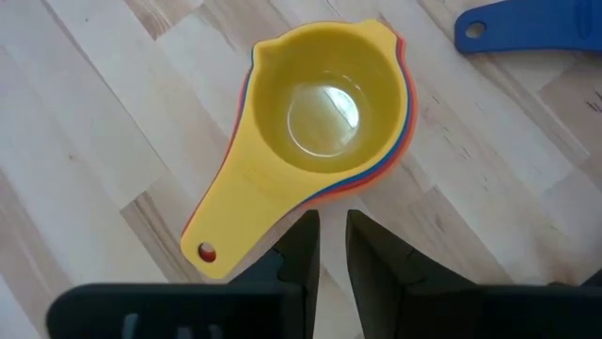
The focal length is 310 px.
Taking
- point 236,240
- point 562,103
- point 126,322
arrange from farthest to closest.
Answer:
point 562,103 → point 236,240 → point 126,322

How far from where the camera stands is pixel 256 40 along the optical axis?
0.206 metres

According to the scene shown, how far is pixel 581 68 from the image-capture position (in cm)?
19.5

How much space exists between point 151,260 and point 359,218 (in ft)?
0.540

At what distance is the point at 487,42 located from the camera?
0.621 ft

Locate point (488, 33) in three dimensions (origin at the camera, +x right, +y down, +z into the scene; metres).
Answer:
(0.115, -0.086, 0.189)

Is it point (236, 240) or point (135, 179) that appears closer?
point (236, 240)

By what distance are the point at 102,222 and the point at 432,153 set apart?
0.734 ft

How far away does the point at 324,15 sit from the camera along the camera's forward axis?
0.204m

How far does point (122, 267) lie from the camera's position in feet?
0.659

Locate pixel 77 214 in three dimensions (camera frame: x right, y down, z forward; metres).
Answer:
(-0.154, 0.030, 0.204)

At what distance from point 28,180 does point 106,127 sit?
65 millimetres

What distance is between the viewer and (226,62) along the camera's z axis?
0.675 feet

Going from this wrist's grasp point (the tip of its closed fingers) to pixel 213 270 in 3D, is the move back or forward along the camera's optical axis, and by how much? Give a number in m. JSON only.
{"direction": "forward", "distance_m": 0.030}

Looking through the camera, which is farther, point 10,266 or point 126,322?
point 10,266

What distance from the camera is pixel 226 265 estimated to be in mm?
138

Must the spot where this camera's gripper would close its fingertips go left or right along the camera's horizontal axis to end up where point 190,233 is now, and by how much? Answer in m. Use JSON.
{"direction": "left", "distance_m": 0.063}

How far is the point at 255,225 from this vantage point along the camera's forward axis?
0.135 m

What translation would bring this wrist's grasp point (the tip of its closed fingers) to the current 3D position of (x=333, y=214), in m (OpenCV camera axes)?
(0.008, 0.010, 0.088)

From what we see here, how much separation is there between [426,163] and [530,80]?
8.7 cm

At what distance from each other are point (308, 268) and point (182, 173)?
162mm

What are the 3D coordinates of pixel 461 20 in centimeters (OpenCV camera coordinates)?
(10.1, -9.7, 19.5)

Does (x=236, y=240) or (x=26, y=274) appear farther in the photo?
(x=26, y=274)

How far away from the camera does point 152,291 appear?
34 mm

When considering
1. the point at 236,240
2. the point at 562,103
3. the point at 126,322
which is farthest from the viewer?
the point at 562,103

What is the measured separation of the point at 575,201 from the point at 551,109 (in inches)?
2.36

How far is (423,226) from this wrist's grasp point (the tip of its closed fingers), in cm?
10.9
